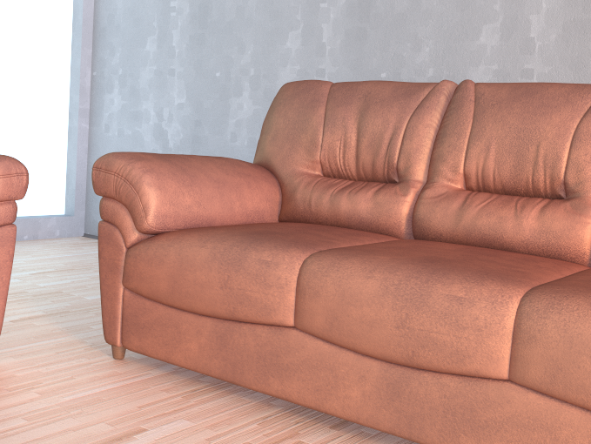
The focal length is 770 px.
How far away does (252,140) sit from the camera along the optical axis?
166 inches

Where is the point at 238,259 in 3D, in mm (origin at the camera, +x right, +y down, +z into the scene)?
(-155, 102, 2070)

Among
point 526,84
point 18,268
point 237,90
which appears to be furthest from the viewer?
point 237,90

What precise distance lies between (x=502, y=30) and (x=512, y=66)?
0.16m

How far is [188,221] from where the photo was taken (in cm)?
238

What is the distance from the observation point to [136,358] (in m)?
2.45

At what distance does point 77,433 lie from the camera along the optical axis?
1810 mm

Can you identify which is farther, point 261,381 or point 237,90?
point 237,90

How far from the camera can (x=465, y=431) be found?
173cm

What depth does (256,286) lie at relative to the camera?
79.8 inches

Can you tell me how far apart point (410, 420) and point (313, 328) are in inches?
12.6

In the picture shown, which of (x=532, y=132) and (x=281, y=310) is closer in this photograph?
(x=281, y=310)

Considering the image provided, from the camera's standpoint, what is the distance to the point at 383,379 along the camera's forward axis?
184cm

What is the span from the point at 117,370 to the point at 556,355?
1.30 m

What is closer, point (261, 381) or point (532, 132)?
point (261, 381)

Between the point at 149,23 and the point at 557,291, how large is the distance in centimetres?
356

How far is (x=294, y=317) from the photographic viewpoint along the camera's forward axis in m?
1.99

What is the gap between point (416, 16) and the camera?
12.0ft

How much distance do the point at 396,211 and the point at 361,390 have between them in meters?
0.75

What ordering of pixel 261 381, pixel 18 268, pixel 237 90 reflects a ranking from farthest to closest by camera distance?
pixel 237 90, pixel 18 268, pixel 261 381

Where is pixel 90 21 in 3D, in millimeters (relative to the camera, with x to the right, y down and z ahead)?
(-1319, -1289, 4903)

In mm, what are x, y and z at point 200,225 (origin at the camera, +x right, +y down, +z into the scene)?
(-301, 10, 2436)

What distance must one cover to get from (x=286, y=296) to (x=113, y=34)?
3346mm
